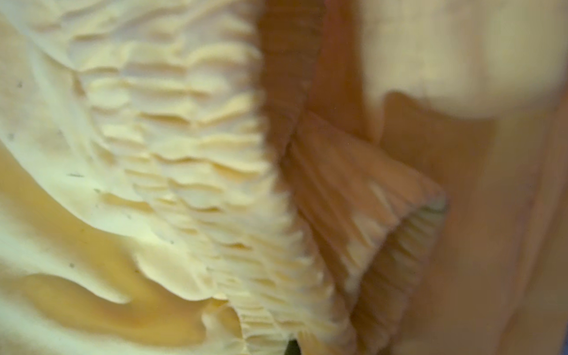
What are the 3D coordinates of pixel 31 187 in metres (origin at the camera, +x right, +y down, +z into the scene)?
(-0.088, 0.003, 0.113)

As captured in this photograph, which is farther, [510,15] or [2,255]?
[2,255]

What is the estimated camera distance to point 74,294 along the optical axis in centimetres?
12.0

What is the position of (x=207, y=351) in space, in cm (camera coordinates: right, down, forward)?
(-2.7, 5.8, 10.9)

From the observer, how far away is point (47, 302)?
0.122 meters

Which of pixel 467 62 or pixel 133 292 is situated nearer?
pixel 467 62

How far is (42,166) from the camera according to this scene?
0.101m

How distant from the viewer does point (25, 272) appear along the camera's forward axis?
0.123 meters

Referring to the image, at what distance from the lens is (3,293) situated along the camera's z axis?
12.8 centimetres

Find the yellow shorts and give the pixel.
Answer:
(167, 152)

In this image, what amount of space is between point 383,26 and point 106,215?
3.73 inches

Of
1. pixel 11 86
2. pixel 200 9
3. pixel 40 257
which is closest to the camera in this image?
pixel 200 9

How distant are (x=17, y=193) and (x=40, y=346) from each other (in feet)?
0.201

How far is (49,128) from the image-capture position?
96 millimetres

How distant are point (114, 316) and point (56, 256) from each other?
0.029m

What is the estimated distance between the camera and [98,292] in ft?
0.378

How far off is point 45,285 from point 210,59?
0.120 metres

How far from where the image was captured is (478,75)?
0.192 feet
